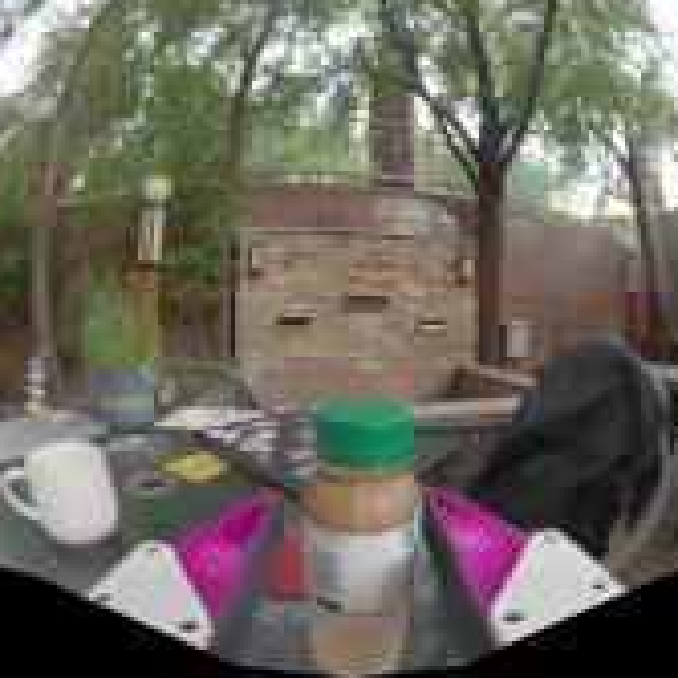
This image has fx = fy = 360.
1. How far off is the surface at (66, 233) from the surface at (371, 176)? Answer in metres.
3.42
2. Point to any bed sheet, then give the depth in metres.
Not found.
